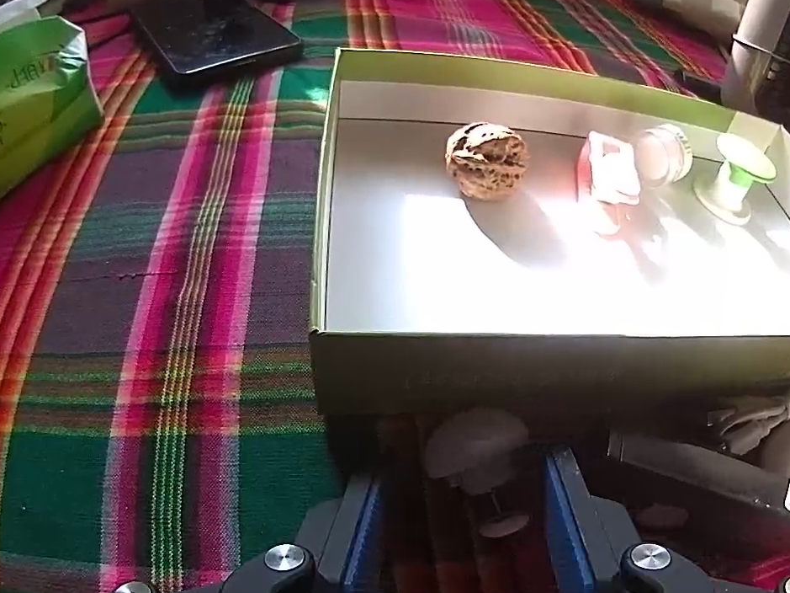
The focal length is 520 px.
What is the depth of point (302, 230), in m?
0.17
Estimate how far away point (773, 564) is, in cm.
12.6
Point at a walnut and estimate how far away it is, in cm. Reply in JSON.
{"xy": [485, 154], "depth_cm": 17.7}
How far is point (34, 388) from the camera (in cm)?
11.6
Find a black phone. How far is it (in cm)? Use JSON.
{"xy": [204, 40], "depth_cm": 23.4}
